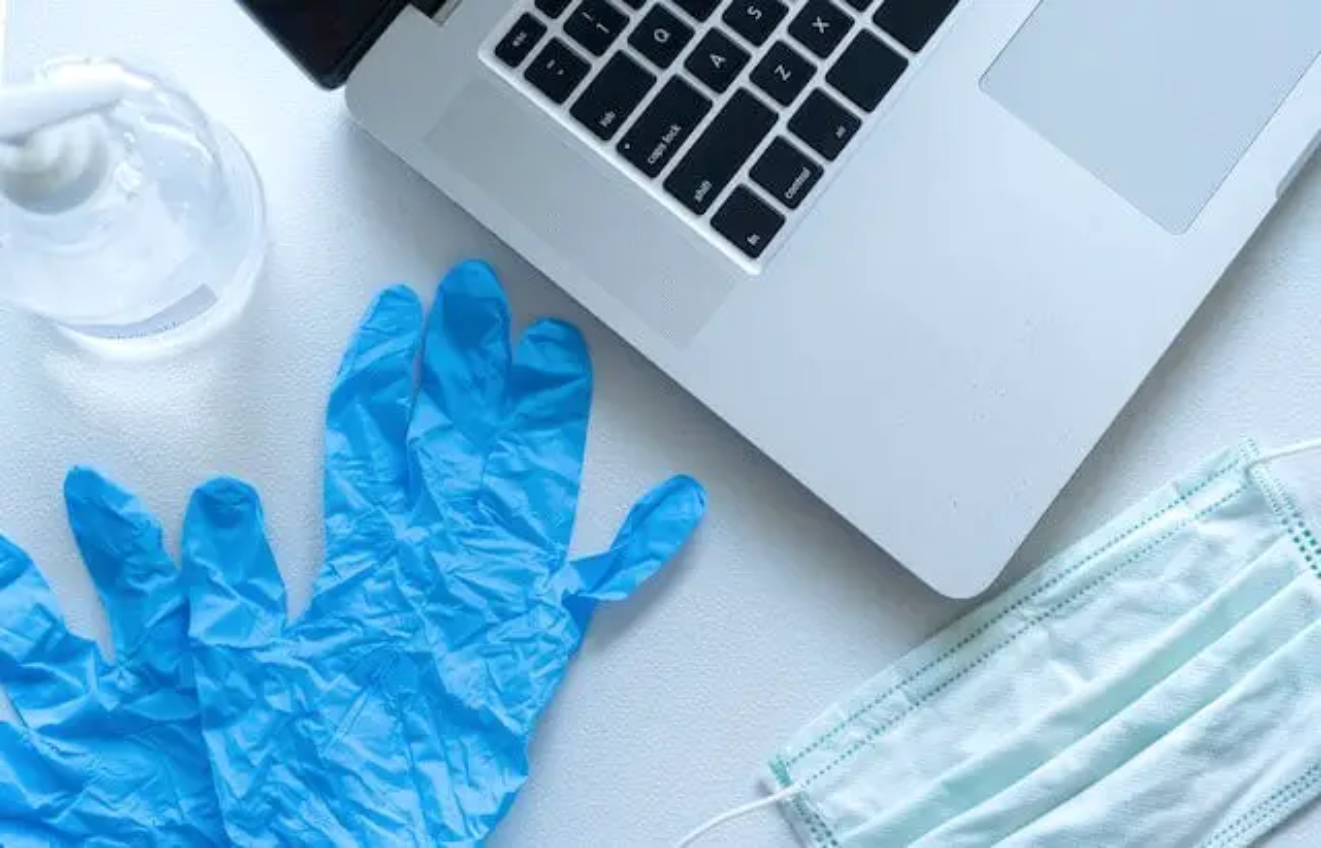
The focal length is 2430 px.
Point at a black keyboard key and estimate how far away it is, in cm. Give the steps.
Position in the image: (721, 151)
Edge pixels: (682, 203), (760, 102)
Size in pixels = sqrt((760 - 682)**2 + (203 - 102)**2) = 128 px
True size ~ 3.9 cm
Distance = focal length * true size / size in pixels = 2430 * 3.9 / 128 = 74.0 cm
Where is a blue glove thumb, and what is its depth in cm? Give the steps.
Position in the image: (636, 545)
Edge pixels: (572, 607), (700, 487)
Size in pixels = sqrt((700 - 572)**2 + (607 - 487)**2) = 175 px
True size ~ 5.7 cm
Distance = focal length * true size / size in pixels = 2430 * 5.7 / 175 = 79.1 cm
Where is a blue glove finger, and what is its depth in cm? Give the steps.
Position in the image: (370, 426)
Edge pixels: (341, 578), (397, 287)
Size in pixels = sqrt((397 - 341)**2 + (578 - 287)**2) = 296 px
True size ~ 9.7 cm
Distance = focal length * true size / size in pixels = 2430 * 9.7 / 296 = 79.6 cm
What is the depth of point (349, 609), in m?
0.786
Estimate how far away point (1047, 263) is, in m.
0.754
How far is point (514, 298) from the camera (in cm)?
80.1
